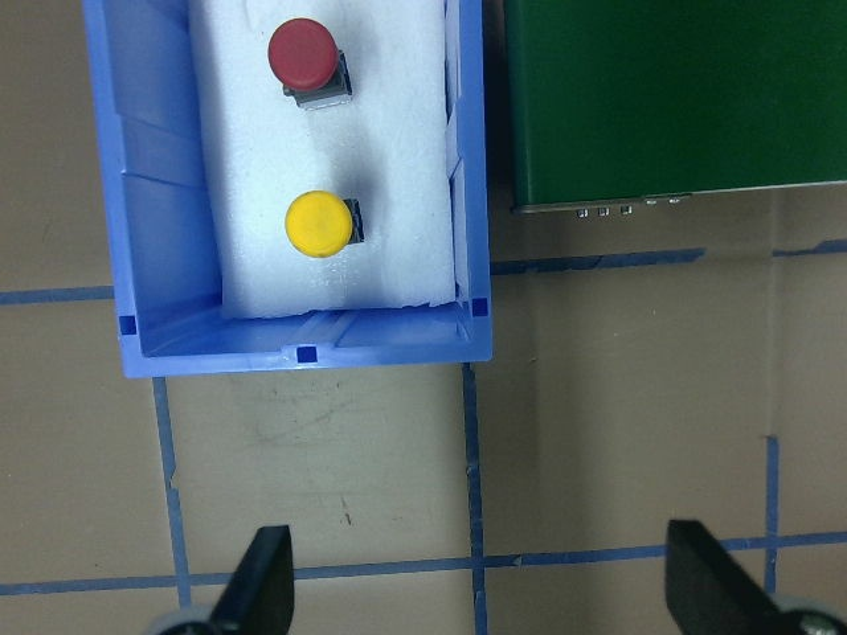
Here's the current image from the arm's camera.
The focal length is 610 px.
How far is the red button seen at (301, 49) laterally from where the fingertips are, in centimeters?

Left by 8 cm.

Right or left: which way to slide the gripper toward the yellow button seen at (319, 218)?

Left.

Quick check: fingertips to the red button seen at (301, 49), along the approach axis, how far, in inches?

8 in.

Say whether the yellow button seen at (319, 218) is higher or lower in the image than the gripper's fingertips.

Higher.

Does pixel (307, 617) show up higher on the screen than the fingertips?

No.

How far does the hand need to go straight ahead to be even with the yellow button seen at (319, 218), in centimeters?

20 cm.

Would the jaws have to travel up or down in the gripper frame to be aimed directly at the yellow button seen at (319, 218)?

Up.

